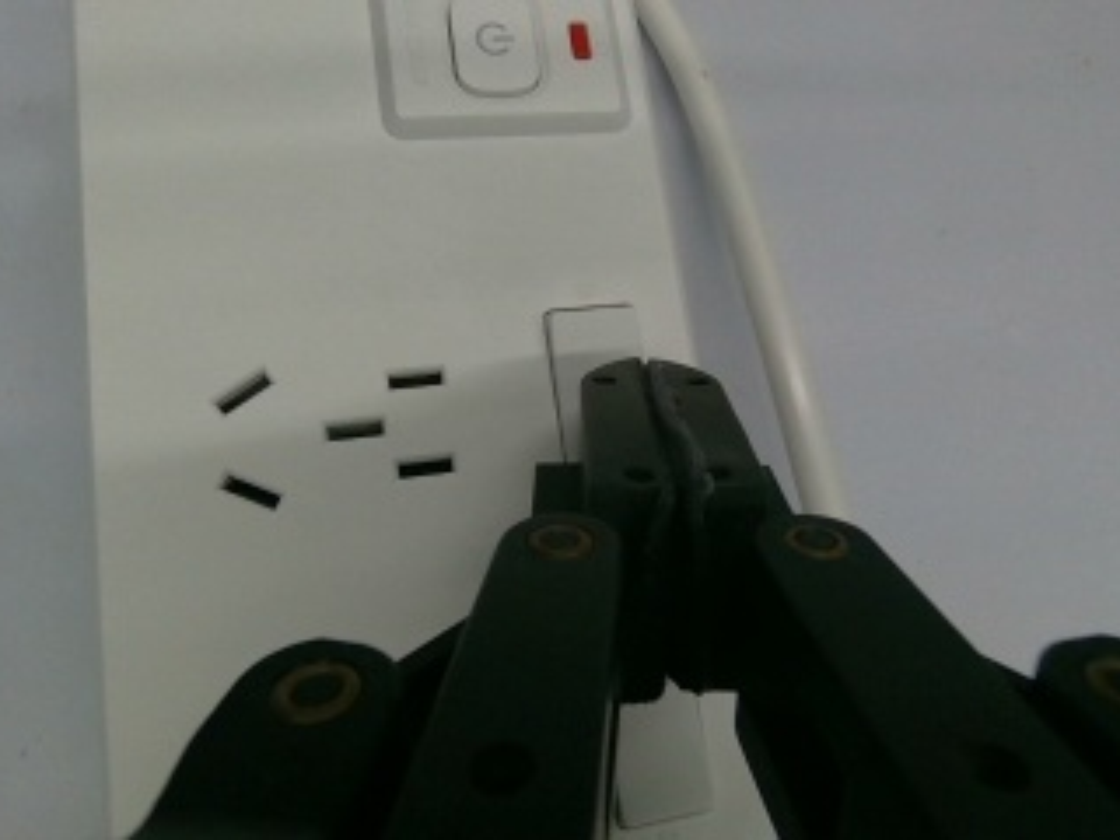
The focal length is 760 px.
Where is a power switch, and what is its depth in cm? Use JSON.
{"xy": [495, 40], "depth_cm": 11.7}
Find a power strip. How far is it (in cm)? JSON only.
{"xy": [372, 183], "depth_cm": 11.2}
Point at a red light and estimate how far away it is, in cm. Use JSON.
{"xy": [579, 43], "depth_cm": 12.0}
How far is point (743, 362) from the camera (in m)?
0.143
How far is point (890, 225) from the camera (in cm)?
15.5
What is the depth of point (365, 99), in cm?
11.4
